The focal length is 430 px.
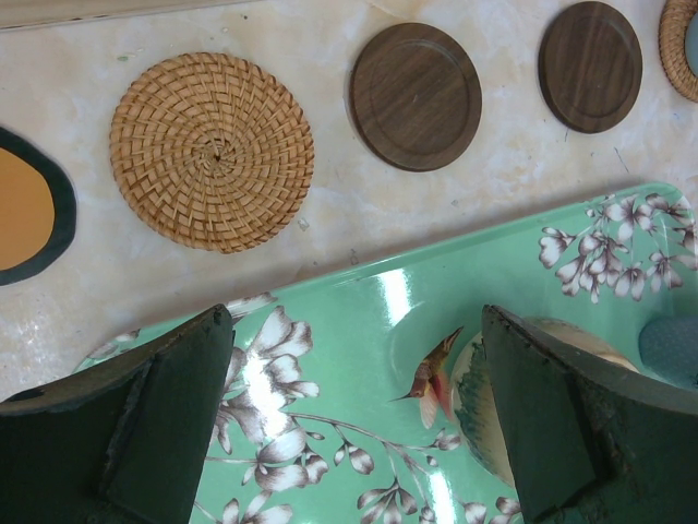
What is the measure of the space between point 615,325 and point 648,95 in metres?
0.18

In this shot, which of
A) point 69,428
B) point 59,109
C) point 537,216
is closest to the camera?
point 69,428

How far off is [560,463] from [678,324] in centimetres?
33.0

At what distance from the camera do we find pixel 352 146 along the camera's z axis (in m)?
0.26

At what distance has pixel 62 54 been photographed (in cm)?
21.1

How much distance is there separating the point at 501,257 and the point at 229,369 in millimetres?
193

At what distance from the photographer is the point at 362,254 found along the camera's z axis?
0.883ft

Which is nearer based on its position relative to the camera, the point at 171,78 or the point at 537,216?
the point at 171,78

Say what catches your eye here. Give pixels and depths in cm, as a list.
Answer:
- woven coaster (211, 151): 23.2 cm

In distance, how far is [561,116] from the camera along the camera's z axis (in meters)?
0.30

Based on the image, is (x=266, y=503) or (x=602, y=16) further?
(x=602, y=16)

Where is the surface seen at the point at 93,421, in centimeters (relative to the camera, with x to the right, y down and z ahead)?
(-4.5, 2.7, 7.3)

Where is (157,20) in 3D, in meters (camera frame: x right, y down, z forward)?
(-0.104, -0.128, 0.222)

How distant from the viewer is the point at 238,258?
0.809 ft

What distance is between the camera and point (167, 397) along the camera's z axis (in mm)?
100

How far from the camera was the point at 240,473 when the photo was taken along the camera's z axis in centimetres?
25.5

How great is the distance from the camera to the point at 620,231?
32.6 centimetres

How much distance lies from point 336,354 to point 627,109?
27.9 centimetres
